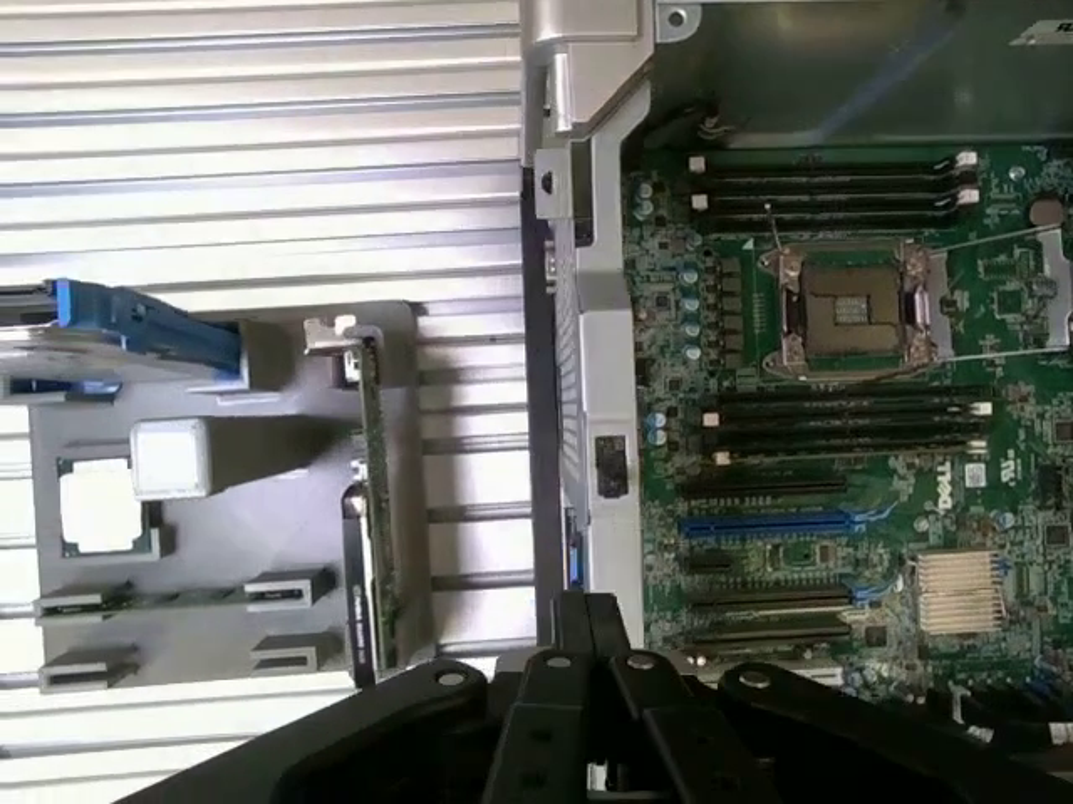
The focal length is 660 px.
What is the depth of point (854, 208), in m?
0.360
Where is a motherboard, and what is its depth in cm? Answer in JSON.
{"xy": [855, 369], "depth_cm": 36.0}
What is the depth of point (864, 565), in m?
0.361
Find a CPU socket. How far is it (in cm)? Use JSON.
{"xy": [859, 309], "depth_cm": 36.1}
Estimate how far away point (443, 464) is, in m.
0.379
